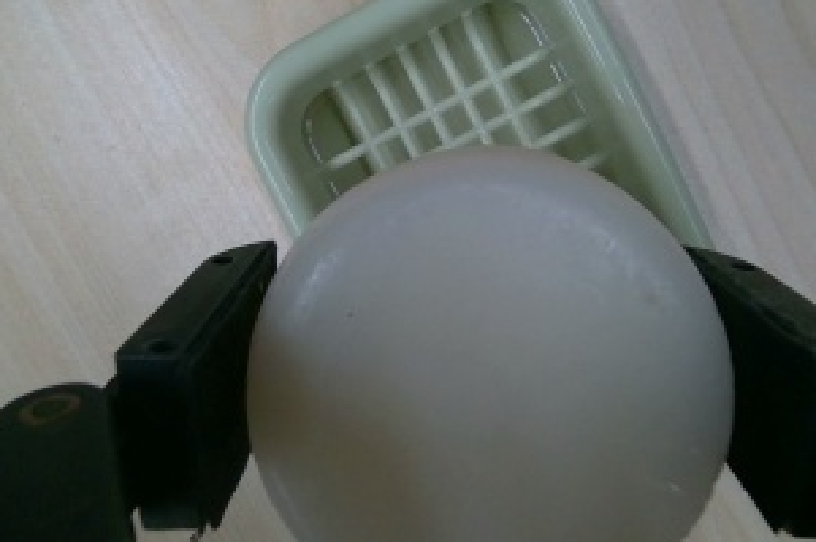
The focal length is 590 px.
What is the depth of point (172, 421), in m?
0.067
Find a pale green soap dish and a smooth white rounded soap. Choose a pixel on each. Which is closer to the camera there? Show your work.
Pale green soap dish: at (473, 60), depth ≈ 14.6 cm
Smooth white rounded soap: at (492, 380), depth ≈ 7.2 cm
Compare the depths: 7.2 < 14.6
Closer to the camera: smooth white rounded soap
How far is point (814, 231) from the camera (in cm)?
16.2
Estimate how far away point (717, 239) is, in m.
0.164
